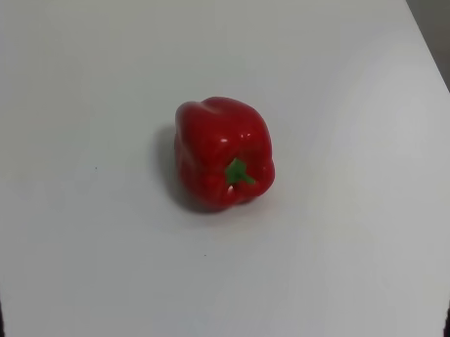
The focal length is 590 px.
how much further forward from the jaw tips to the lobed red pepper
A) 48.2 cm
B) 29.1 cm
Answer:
B)
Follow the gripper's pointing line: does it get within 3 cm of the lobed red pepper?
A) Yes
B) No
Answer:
B)
